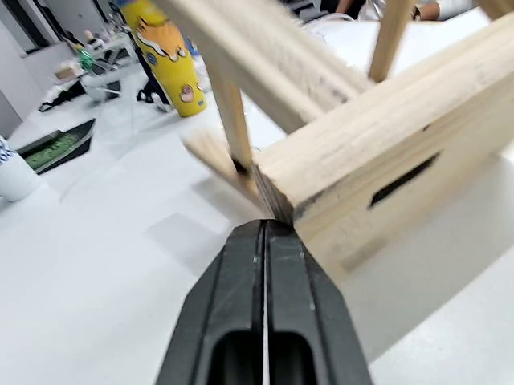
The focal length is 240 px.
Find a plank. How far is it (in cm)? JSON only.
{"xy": [389, 36], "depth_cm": 18.8}
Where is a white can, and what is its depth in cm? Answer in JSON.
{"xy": [20, 180], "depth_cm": 45.8}
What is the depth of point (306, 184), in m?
0.077
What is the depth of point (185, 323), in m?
0.057
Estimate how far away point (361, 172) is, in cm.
8.3
